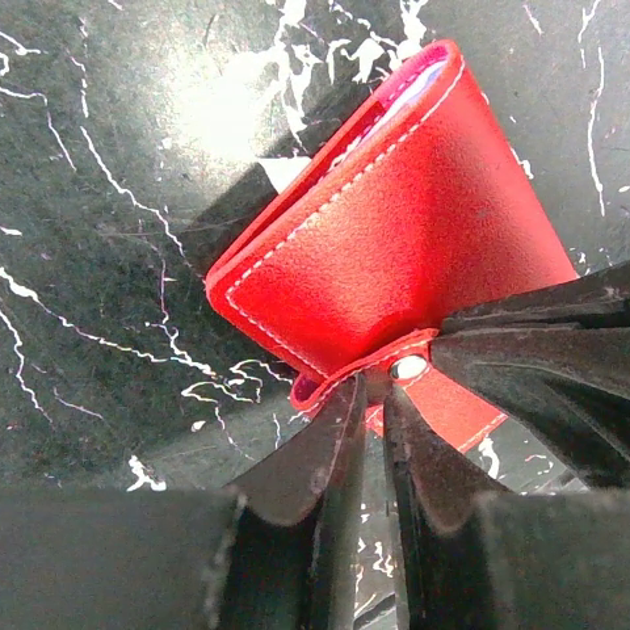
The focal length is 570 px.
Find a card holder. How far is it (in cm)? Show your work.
Pixel: (407, 235)
Edge pixels: (217, 310), (513, 155)
Size in pixels = √((513 − 217)² + (310 − 155)²) = 334 px
True size ≈ 7.8 cm
Depth = focal length × true size ÷ size in pixels = 570 × 7.8 ÷ 334 = 13.3 cm
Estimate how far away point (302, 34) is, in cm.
11.3
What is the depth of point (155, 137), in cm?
10.9
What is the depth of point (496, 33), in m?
0.134
